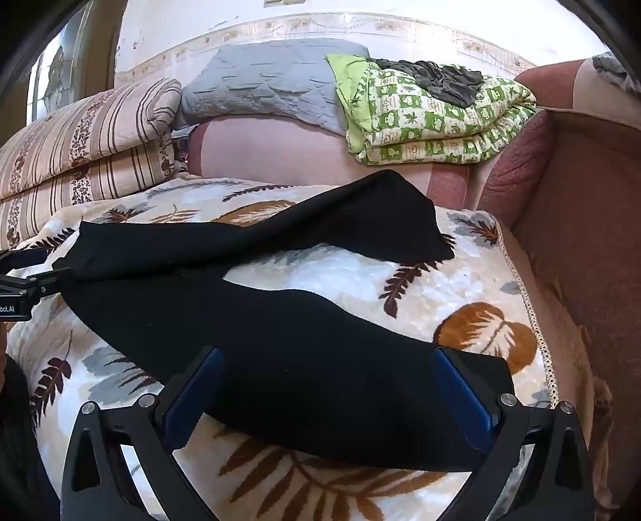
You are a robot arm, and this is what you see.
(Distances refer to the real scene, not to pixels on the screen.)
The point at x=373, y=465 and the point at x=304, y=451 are 1.8 inches apart.
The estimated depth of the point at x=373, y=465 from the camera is 4.7 inches.
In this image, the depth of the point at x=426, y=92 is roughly 14.6 inches.
